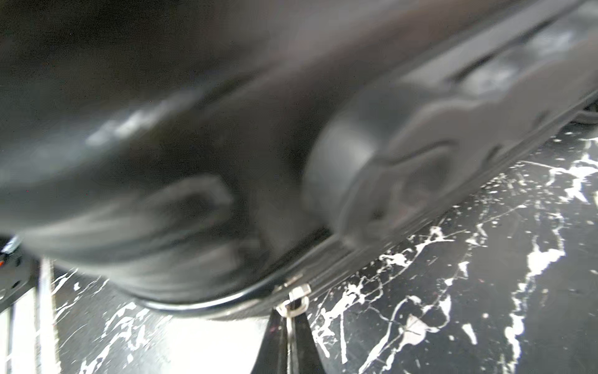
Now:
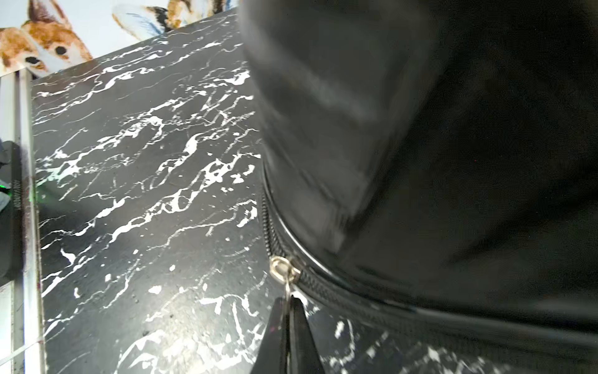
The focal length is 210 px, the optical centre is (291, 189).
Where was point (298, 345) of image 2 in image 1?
on the gripper
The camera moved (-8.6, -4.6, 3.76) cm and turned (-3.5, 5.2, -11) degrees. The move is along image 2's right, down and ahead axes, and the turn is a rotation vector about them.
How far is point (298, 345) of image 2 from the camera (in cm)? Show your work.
Same point in image 1: it moves with the camera, so can't triangulate
Depth by eye ≈ 6.8 cm
